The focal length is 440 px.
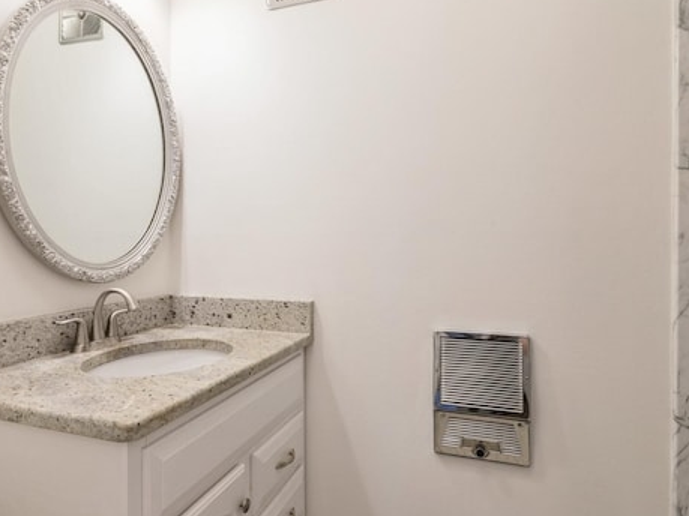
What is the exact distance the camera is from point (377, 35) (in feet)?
4.45

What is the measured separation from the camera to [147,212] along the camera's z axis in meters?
1.43

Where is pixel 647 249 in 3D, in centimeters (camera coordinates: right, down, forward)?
(77, -2, 118)

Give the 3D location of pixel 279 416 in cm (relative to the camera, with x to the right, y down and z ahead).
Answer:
(-19, 45, 125)

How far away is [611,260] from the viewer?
1.21m

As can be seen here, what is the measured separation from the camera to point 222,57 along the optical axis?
1504mm

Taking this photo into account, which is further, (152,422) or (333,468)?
(333,468)

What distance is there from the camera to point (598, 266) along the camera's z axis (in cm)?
122

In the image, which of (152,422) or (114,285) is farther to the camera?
(114,285)

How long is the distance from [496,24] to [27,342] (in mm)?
1500

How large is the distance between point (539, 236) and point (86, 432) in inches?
45.5

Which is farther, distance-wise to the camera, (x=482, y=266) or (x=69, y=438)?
(x=482, y=266)

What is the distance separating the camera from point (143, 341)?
1.29 m

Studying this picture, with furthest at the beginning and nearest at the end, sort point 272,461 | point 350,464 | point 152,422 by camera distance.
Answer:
point 350,464
point 272,461
point 152,422

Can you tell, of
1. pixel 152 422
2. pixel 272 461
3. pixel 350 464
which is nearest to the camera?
pixel 152 422

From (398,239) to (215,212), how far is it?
647mm

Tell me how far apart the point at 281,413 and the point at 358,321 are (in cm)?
36

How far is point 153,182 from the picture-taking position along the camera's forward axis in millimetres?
1449

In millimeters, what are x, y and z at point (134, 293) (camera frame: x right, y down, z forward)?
(-687, 115, 1410)

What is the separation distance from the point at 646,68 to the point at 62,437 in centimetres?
155

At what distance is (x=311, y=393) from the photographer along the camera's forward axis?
1447 millimetres

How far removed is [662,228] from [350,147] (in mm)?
860

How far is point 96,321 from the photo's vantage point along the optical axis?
3.95ft
